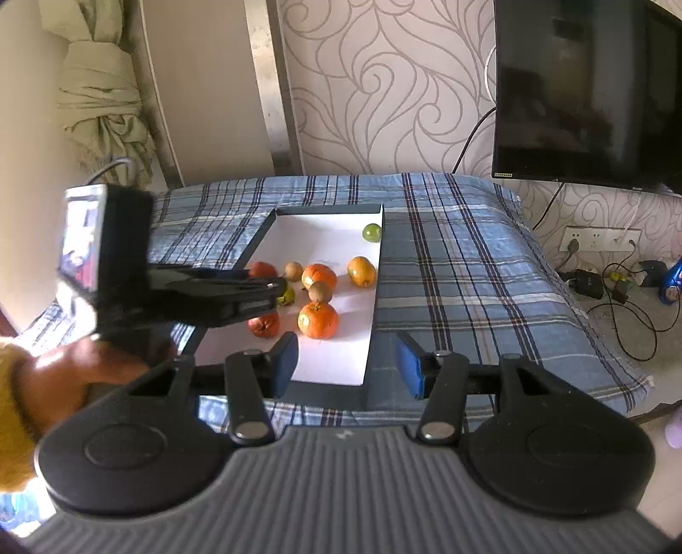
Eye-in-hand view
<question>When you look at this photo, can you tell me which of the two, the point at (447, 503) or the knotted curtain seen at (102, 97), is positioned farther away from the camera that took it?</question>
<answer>It's the knotted curtain seen at (102, 97).</answer>
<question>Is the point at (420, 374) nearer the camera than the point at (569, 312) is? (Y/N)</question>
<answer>Y</answer>
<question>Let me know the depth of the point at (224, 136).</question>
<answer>I'd estimate 0.684 m.</answer>
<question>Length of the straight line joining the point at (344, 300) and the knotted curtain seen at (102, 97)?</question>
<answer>About 0.721 m apart.</answer>
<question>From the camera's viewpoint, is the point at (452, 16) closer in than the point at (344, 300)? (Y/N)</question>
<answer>N</answer>
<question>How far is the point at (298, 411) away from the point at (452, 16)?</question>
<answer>Around 0.748 m, point to point.</answer>
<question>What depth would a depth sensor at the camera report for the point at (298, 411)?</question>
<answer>It's about 0.246 m away.</answer>
